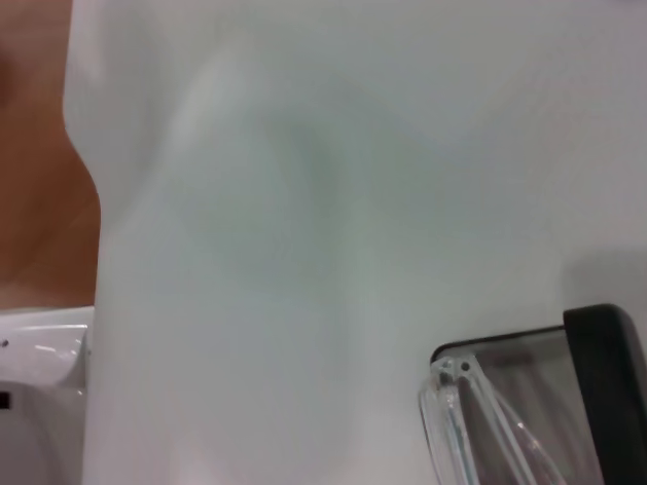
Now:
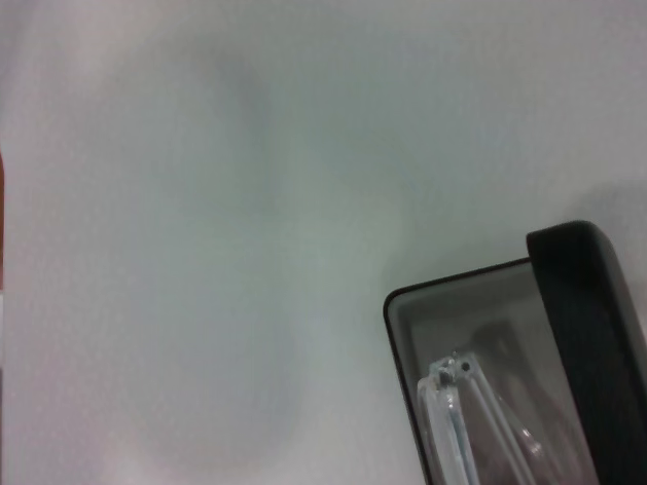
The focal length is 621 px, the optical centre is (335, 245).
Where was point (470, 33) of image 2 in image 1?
[511, 125]
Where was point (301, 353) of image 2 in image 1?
[349, 390]
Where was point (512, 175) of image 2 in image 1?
[542, 249]
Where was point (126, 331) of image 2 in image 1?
[196, 358]
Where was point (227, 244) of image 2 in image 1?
[290, 288]
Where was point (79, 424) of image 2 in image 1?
[150, 438]
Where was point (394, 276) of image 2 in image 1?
[434, 328]
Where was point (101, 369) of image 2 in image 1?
[172, 390]
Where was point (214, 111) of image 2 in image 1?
[286, 173]
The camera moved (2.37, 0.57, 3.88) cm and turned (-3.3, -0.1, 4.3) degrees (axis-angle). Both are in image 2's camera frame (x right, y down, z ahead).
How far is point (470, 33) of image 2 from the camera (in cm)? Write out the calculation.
In image 1: (511, 125)
Lens distortion: small
Without the rotation = (511, 125) rotated by (3.3, 0.1, -4.3) degrees = (504, 74)
Parallax in y = 74 - 33 = 41 px
Pixels from centre = 74 - 245 = -171 px
Depth = (focal length * move down - pixels from centre * move ahead) / parallax = (621 * 0.57 - (-171) * 3.88) / 41 = (353.97 - (-663.48)) / 41 = 1017.45 / 41 = 24.8 cm
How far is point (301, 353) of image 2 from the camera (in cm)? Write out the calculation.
In image 1: (349, 390)
Lens distortion: small
Without the rotation = (349, 390) rotated by (3.3, 0.1, -4.3) degrees = (359, 351)
Parallax in x = 359 - 301 = 58 px
Pixels from centre = 359 - 335 = 24 px
Depth = (focal length * move right - pixels from centre * move ahead) / parallax = (621 * 2.37 - 24 * 3.88) / 58 = (1471.77 - 93.12) / 58 = 1378.65 / 58 = 23.8 cm
